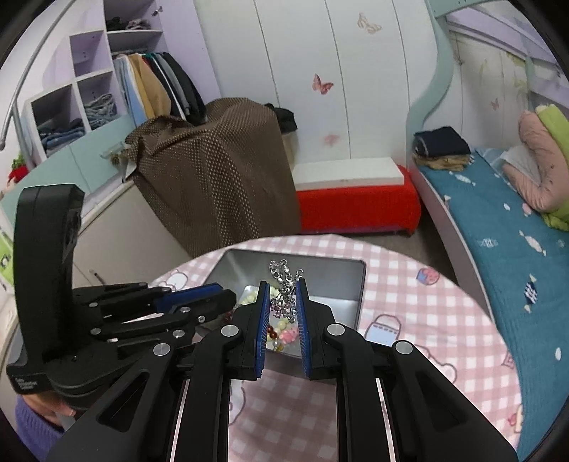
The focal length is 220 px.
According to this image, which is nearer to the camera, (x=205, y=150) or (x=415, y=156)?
(x=205, y=150)

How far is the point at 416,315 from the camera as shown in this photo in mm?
189

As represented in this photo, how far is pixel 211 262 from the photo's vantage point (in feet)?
1.10

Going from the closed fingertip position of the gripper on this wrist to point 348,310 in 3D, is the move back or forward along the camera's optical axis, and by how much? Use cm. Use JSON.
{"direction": "forward", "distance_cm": 8.8}

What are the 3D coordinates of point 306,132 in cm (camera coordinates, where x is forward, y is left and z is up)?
(128.2, -16.3, 66.4)

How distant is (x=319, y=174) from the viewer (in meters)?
1.22

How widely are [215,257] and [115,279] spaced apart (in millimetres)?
648

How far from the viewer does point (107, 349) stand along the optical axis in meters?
0.07

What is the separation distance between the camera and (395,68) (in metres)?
0.86

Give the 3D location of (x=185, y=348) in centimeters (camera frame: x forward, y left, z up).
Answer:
(7.1, 3.7, -4.3)

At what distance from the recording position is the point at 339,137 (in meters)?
1.26

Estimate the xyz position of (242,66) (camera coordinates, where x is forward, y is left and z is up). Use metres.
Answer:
(1.045, 0.234, 1.052)

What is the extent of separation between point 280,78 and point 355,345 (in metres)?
1.41

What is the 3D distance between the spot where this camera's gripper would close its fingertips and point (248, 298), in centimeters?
13.8

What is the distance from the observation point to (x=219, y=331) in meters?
0.08

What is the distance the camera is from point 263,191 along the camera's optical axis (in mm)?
856

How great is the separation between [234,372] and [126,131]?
113.9 centimetres

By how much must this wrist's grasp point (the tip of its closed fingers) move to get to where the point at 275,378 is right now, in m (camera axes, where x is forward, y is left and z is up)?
(0.050, 0.005, -0.099)

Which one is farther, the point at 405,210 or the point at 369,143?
the point at 369,143

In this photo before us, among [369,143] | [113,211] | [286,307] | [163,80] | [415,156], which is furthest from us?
[369,143]

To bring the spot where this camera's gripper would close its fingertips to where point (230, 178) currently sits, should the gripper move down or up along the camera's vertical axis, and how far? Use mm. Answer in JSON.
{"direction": "up", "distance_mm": 228}

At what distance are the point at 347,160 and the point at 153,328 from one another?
142.8cm

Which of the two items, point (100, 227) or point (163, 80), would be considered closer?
point (100, 227)

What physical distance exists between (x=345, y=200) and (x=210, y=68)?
3.831ft

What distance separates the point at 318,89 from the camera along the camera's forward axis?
108.1 centimetres

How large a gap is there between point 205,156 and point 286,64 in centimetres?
88.7

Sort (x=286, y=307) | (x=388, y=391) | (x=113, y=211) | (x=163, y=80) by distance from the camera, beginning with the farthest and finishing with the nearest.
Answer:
1. (x=163, y=80)
2. (x=113, y=211)
3. (x=286, y=307)
4. (x=388, y=391)
